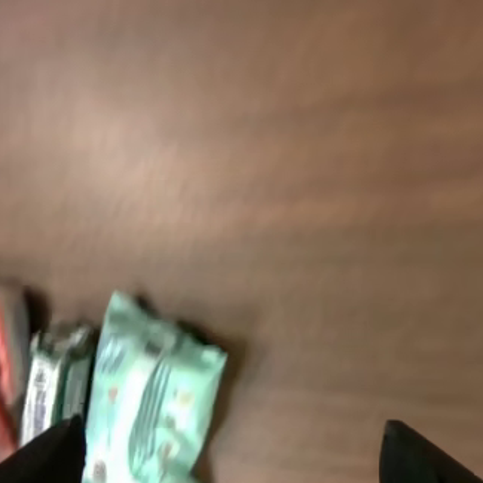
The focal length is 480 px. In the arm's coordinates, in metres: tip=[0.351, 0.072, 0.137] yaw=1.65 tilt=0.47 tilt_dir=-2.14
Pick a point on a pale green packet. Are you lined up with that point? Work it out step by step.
Pale green packet: pixel (158, 370)
Where the gripper would land: (350, 296)
Gap right in the image: about -0.088 m
Gap up in the image: about -0.039 m
Image right, in the arm's axes = (cos(yaw), sin(yaw)) = (cos(1.65), sin(1.65)) = (-0.079, 0.997)
Image up, in the arm's axes = (-sin(yaw), cos(yaw)) = (-0.997, -0.079)
Move = gap right * image right + gap up * image up = -0.088 * (-0.079, 0.997) + (-0.039) * (-0.997, -0.079) = (0.046, -0.085) m
Goal = tip + move = (0.351, 0.072) + (0.046, -0.085) = (0.397, -0.013) m
Length of the move = sqrt(0.046^2 + (-0.085)^2) = 0.097 m
Lined up (within 0.02 m)? 0.097 >= 0.02, so no
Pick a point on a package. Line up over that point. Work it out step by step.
Package: pixel (63, 347)
Where the gripper would land: (350, 296)
Gap right in the image: about -0.163 m
Gap up in the image: about -0.041 m
Image right, in the arm's axes = (cos(yaw), sin(yaw)) = (cos(1.65), sin(1.65)) = (-0.079, 0.997)
Image up, in the arm's axes = (-sin(yaw), cos(yaw)) = (-0.997, -0.079)
Move = gap right * image right + gap up * image up = -0.163 * (-0.079, 0.997) + (-0.041) * (-0.997, -0.079) = (0.054, -0.159) m
Goal = tip + move = (0.351, 0.072) + (0.054, -0.159) = (0.405, -0.087) m
Length of the move = sqrt(0.054^2 + (-0.159)^2) = 0.168 m
Already lined up (within 0.02 m)? 0.168 >= 0.02, so no
